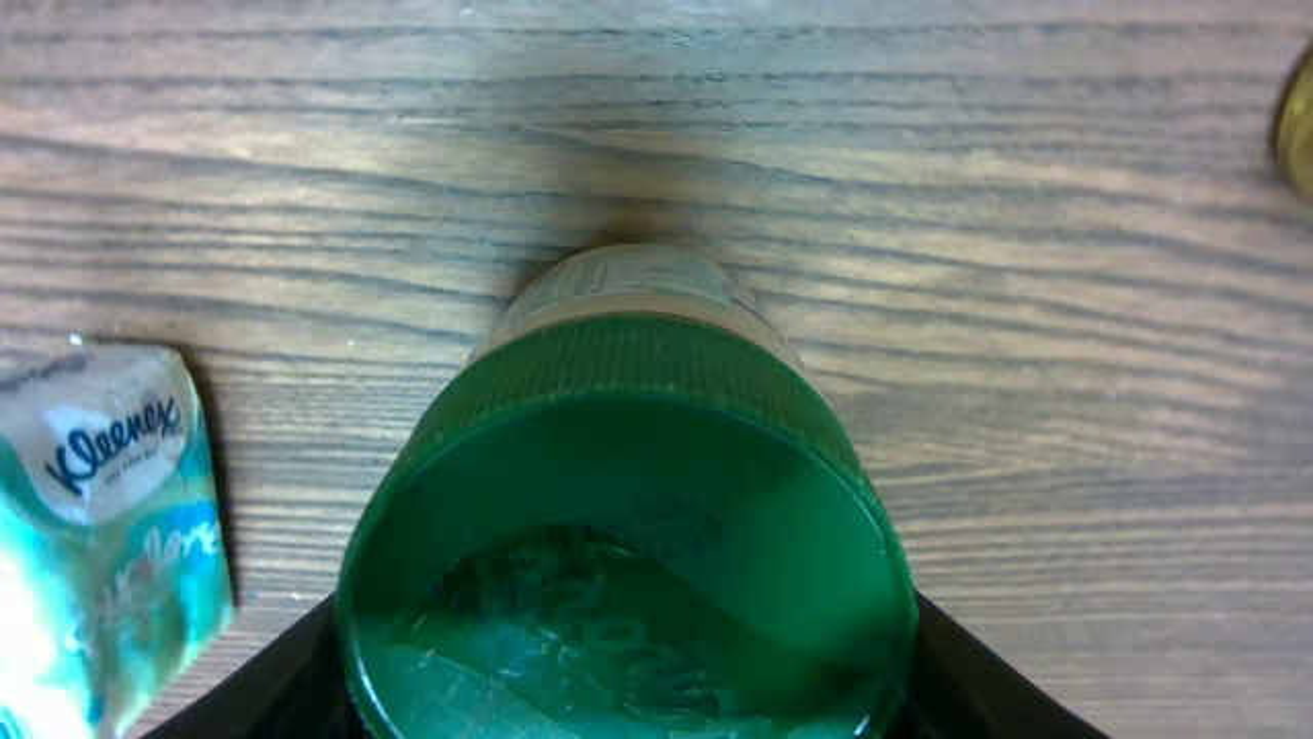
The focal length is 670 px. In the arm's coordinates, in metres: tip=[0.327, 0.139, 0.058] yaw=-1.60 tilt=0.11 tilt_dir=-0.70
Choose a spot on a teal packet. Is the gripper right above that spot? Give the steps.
Teal packet: at (115, 592)
Going straight down, the gripper lands at: (633, 418)
Gap right in the picture: about -0.101 m
Gap up in the picture: about -0.020 m
Picture right, in the arm's axes = (cos(yaw), sin(yaw)) = (cos(-1.60), sin(-1.60)) = (-0.029, -1.000)
Picture up, in the arm's axes = (-sin(yaw), cos(yaw)) = (1.000, -0.029)
Move = gap right * picture right + gap up * picture up = -0.101 * (-0.029, -1.000) + (-0.020) * (1.000, -0.029) = (-0.017, 0.102) m
Goal = tip + move = (0.327, 0.139) + (-0.017, 0.102) = (0.310, 0.241) m
Length of the move = sqrt((-0.017)^2 + 0.102^2) = 0.103 m
Lined up (within 0.02 m)? 0.103 >= 0.02, so no
